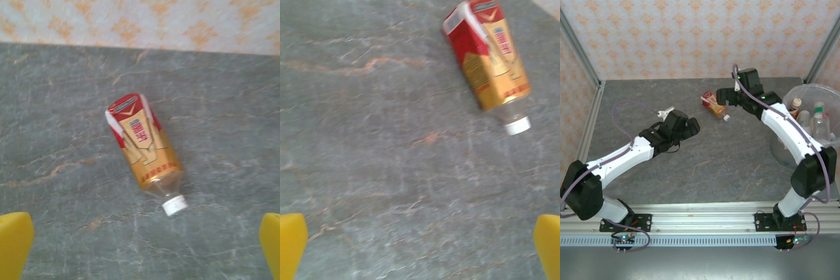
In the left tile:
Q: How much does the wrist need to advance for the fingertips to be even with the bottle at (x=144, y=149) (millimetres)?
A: 200mm.
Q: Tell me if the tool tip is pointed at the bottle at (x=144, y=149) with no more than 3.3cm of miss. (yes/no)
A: No.
